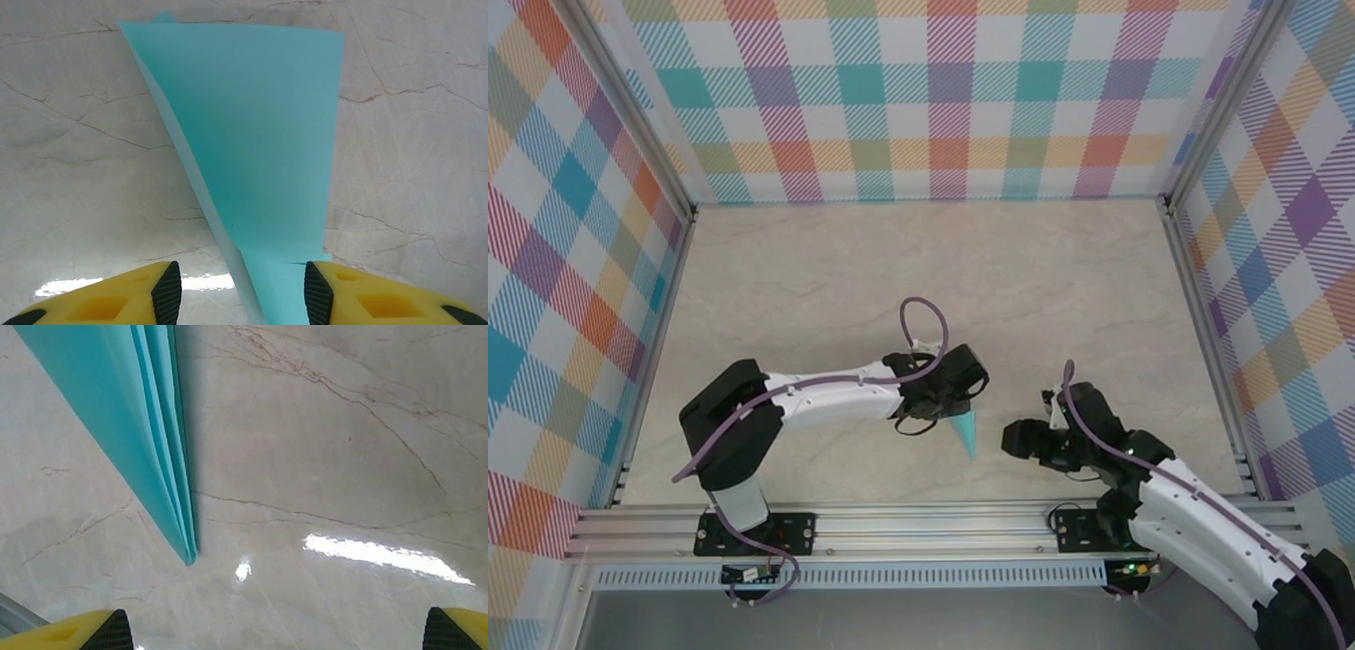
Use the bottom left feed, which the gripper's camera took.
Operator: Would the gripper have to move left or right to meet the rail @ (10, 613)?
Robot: left
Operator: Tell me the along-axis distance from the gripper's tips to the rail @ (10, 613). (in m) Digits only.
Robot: 0.163
